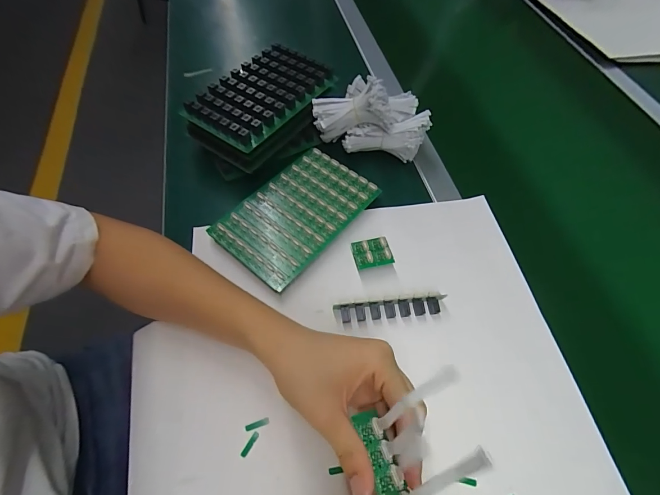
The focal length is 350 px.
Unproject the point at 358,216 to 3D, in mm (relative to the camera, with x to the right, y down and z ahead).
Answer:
(36, -40, 439)

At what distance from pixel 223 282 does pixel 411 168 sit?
31.6 centimetres

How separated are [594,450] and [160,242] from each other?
443mm

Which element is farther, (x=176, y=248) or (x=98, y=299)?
(x=98, y=299)

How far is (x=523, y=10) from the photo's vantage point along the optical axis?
2.823ft

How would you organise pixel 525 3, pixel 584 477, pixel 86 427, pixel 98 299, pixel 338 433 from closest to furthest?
pixel 338 433 → pixel 584 477 → pixel 86 427 → pixel 98 299 → pixel 525 3

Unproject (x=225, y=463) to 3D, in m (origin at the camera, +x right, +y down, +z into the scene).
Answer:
(-0.095, 0.197, 0.316)

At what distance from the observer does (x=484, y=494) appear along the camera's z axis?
0.292 metres

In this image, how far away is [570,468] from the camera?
29.9 centimetres

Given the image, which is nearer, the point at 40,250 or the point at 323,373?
the point at 323,373

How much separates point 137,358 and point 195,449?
0.110 m

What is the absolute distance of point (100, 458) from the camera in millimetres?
421

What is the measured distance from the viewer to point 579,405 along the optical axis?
12.41 inches

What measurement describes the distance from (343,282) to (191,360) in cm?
17.9

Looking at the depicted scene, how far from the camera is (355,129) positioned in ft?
1.567

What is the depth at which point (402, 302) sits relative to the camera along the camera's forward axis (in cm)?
37.0

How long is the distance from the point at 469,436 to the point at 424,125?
1.215 feet

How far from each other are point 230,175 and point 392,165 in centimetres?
23.0

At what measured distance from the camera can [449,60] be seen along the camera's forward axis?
1.175 m

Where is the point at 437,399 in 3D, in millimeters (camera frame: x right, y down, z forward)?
(97, 136, 310)

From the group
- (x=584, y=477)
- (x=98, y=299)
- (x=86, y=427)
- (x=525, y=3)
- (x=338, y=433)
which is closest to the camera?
(x=338, y=433)

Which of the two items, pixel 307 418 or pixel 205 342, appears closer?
pixel 307 418

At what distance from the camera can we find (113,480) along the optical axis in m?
0.415
